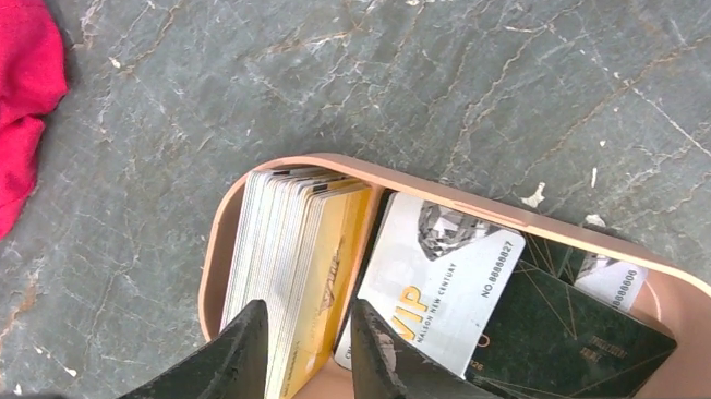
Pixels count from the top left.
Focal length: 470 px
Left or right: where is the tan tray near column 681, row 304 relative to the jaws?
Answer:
Right
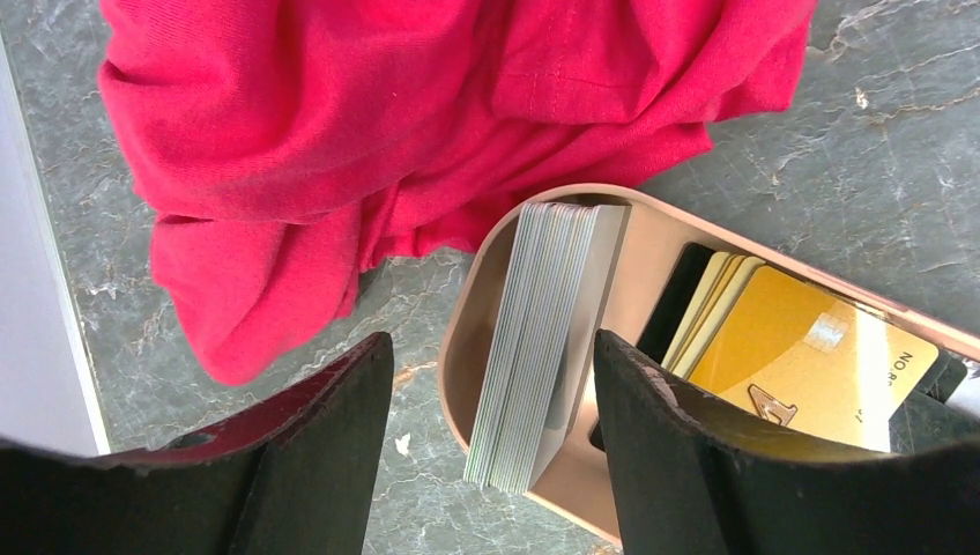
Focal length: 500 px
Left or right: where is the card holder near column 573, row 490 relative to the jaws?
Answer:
Right
